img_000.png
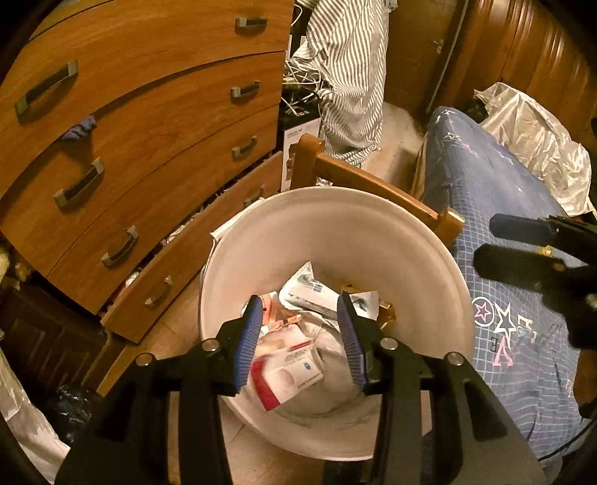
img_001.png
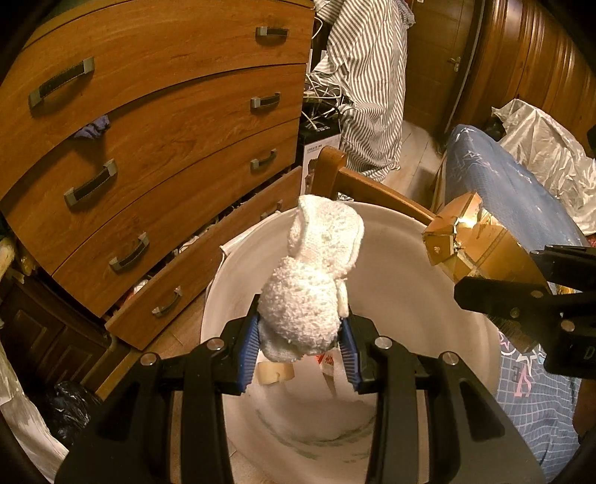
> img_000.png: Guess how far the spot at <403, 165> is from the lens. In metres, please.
About 1.284m
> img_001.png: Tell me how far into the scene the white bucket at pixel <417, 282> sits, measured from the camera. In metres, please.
About 0.219m
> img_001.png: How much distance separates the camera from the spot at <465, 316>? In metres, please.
About 0.166m
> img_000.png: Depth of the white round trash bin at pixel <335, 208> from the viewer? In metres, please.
About 0.245m
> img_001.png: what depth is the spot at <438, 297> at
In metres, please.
About 0.199m
